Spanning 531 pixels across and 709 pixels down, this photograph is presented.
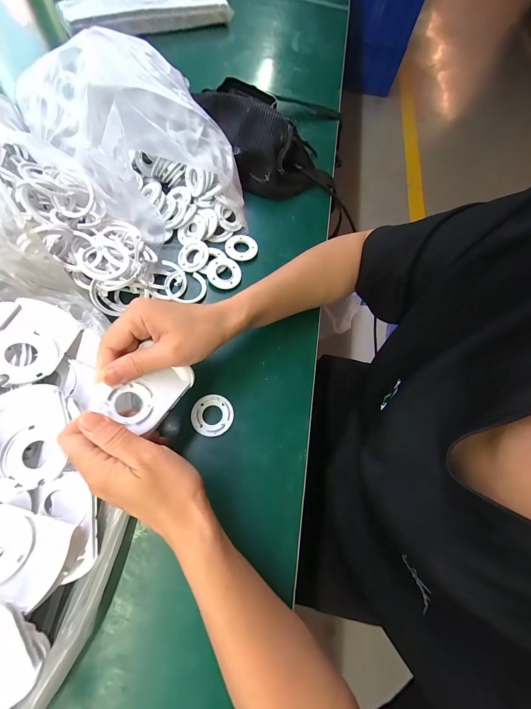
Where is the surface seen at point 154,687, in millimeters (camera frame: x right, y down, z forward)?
(-86, 258, 223)

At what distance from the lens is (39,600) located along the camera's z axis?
21.2 centimetres

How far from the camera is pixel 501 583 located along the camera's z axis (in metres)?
0.16

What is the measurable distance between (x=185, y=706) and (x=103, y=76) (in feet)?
2.18

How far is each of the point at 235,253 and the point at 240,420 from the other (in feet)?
0.75

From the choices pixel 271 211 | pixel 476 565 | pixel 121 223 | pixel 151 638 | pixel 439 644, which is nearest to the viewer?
pixel 476 565

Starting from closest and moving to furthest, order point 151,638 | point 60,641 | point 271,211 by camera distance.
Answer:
point 60,641 < point 151,638 < point 271,211

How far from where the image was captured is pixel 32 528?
0.23 metres

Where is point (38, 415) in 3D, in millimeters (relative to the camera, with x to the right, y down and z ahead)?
(-203, 55, 257)

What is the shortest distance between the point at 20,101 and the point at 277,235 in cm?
40.5

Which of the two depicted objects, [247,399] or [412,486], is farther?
[247,399]

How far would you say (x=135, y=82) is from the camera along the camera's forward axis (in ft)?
1.19

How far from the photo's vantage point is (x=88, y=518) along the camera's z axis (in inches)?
9.75

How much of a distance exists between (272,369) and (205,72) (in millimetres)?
863

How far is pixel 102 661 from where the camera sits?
229mm

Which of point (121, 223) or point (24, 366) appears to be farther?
point (121, 223)

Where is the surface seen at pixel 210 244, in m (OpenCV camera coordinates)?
(-0.078, -0.155, 0.405)

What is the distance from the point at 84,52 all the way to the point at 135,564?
608mm

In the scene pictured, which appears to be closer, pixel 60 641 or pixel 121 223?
pixel 60 641

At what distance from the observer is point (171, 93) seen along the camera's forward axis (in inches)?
14.86

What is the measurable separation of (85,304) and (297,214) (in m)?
0.33

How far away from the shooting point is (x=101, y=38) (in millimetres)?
371

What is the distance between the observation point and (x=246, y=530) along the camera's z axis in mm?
260
